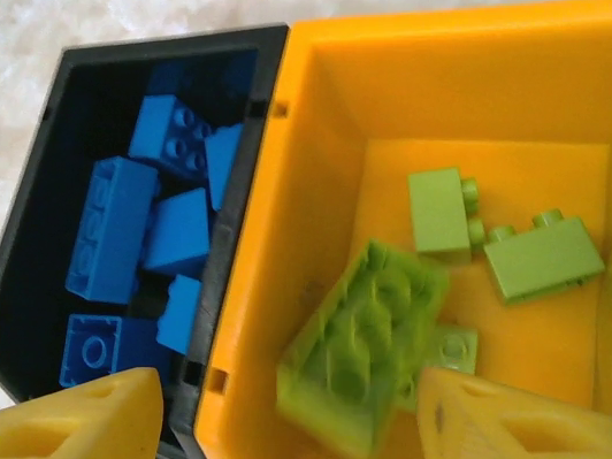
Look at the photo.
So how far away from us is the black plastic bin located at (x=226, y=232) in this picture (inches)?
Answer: 5.8 in
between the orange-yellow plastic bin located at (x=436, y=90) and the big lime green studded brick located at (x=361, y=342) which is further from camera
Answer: the orange-yellow plastic bin
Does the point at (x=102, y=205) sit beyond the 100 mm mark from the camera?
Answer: yes
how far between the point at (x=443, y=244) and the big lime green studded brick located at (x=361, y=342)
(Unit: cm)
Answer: 5.1 cm
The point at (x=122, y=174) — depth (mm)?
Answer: 198 mm
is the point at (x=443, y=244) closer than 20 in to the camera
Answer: yes
